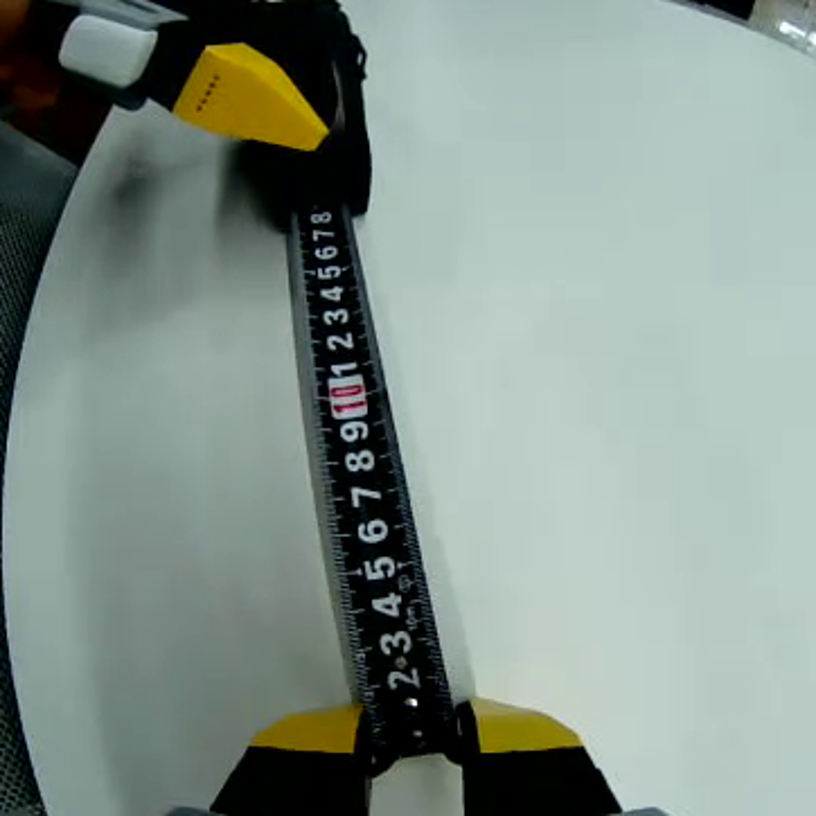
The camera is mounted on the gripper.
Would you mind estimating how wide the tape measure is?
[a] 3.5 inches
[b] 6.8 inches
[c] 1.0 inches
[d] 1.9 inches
c
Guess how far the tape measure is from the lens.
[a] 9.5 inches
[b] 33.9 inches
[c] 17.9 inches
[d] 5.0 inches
d
